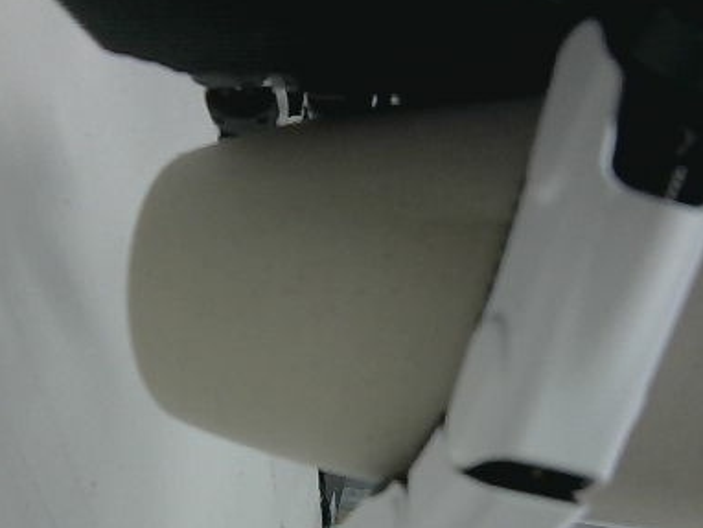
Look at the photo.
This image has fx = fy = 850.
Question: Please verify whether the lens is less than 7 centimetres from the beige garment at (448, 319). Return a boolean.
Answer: Not in view.

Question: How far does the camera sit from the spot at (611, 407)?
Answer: Around 9.0 centimetres.

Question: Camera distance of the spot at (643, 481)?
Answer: Around 11.1 centimetres.

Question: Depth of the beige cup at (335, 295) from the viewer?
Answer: Around 11.7 centimetres.

